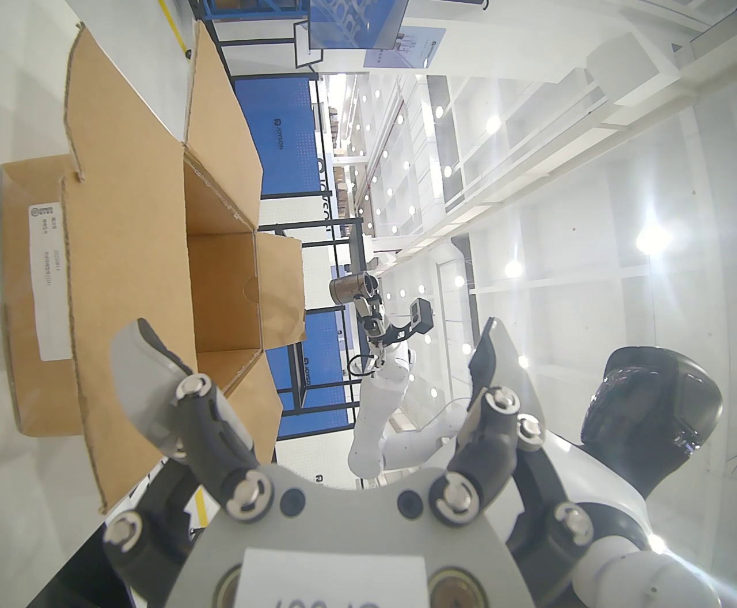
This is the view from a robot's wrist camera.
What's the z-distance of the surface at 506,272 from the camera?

4448mm

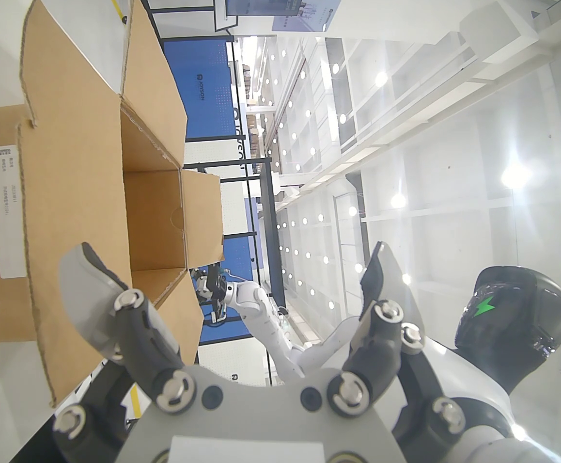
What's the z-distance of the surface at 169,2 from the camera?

2614mm

